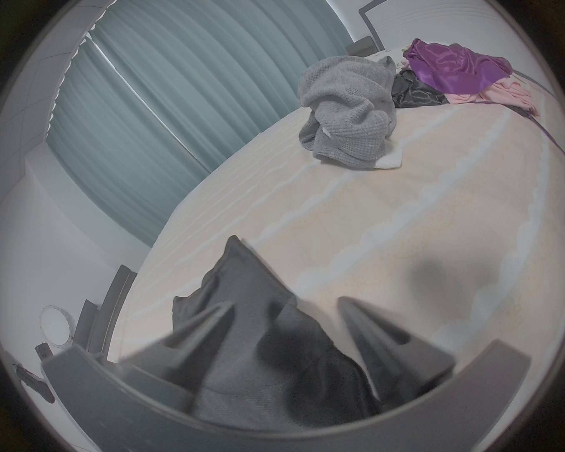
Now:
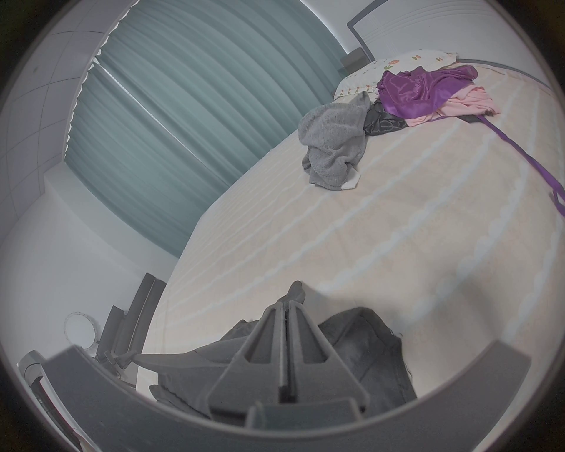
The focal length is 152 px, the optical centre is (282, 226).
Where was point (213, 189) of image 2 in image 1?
[193, 176]
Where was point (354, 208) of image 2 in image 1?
[412, 204]
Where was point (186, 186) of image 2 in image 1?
[165, 171]
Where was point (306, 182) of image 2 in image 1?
[307, 158]
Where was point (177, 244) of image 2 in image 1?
[153, 234]
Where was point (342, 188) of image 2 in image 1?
[376, 166]
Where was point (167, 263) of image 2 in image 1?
[141, 254]
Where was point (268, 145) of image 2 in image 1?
[257, 129]
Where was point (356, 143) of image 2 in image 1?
[386, 108]
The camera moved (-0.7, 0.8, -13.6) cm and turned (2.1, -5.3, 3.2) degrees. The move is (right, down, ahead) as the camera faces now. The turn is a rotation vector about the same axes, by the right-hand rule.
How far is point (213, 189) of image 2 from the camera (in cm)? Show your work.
Same point in image 1: (193, 176)
Lens distortion: too large to triangulate
Depth by eye ≈ 163.1 cm
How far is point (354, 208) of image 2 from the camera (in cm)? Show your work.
Same point in image 1: (412, 204)
Lens distortion: too large to triangulate
Depth by eye ≈ 21.9 cm
